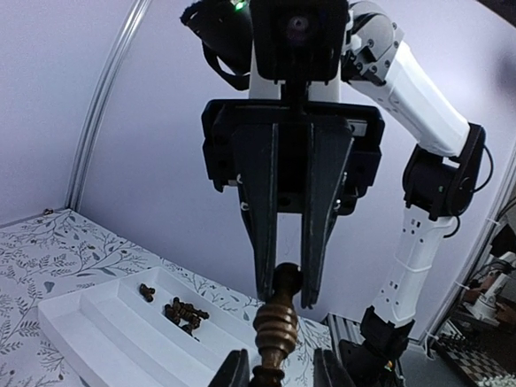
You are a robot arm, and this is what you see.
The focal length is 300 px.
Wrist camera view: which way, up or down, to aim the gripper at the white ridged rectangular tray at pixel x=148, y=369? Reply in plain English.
In the picture, down.

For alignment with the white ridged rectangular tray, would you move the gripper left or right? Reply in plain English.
My answer: left.

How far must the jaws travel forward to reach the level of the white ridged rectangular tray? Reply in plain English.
About 14.2 cm along the axis.

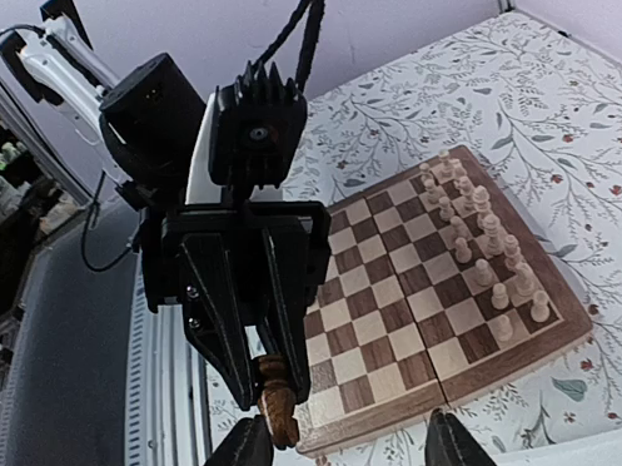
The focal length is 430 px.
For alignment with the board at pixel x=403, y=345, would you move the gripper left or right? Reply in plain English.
My answer: right.

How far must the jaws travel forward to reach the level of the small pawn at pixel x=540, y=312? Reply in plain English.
About 20.6 cm along the axis.

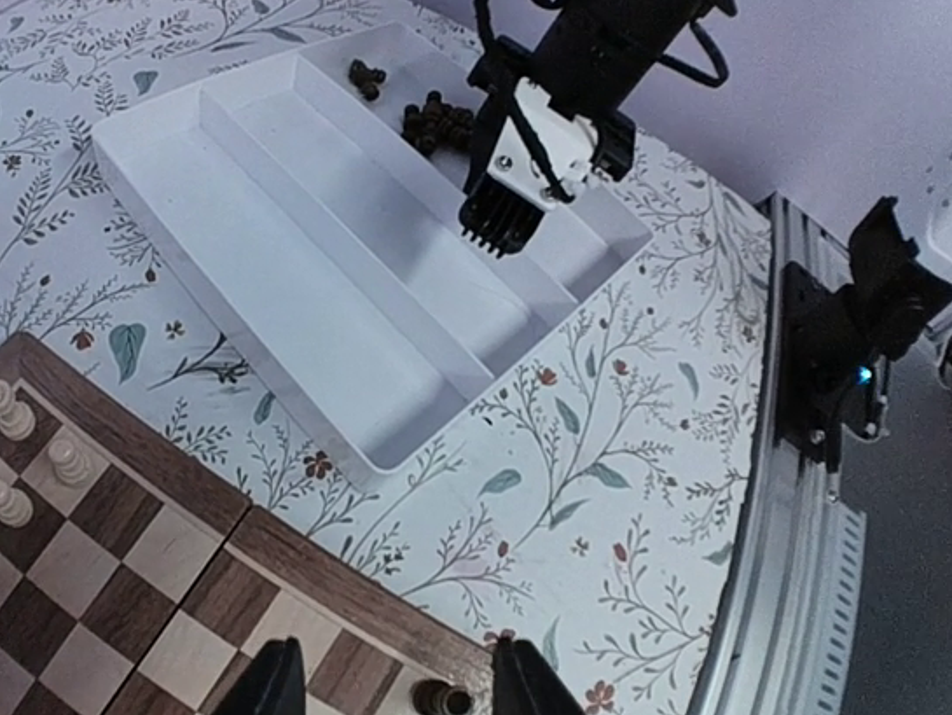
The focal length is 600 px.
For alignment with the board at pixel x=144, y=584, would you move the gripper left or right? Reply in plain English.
My answer: left.

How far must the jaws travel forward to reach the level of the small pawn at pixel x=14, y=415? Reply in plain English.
About 12.2 cm along the axis.

